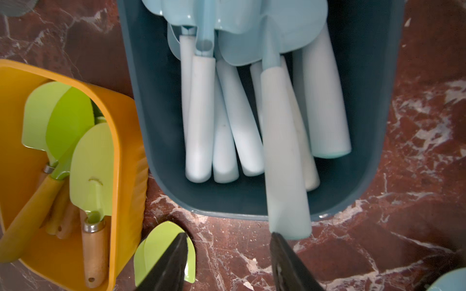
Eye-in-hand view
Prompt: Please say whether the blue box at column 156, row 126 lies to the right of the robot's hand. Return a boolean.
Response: False

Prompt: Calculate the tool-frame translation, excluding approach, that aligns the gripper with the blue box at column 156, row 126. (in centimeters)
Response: It's 6.6 centimeters left and 3.7 centimeters up.

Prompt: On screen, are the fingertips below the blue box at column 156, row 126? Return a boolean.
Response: True.

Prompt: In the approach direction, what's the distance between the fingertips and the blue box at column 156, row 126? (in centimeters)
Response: Still 7.4 centimeters.

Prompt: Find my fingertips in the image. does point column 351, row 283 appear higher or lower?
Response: Point column 351, row 283 is lower in the image.

